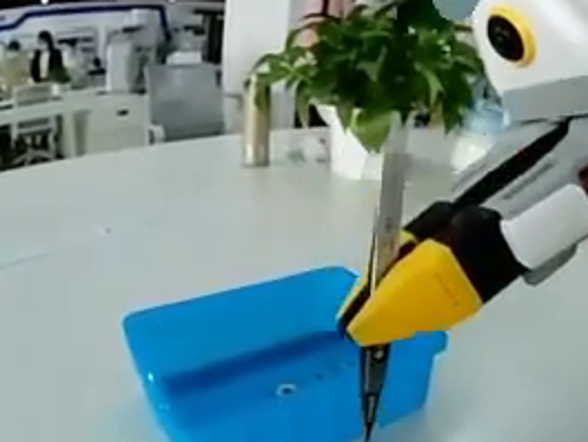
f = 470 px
[INFO] camera depth of the spot at pixel 116,145: 2746 mm
[INFO] far object the spot at pixel 127,132 vs the spot at pixel 296,214: the spot at pixel 127,132
[INFO] d(the spot at pixel 296,214, the spot at pixel 98,409): 414 mm
[INFO] camera-to-spot at pixel 34,325 distance: 367 mm
[INFO] the spot at pixel 1,45 camera depth: 4347 mm
[INFO] the spot at pixel 358,176 depth from viewpoint: 834 mm
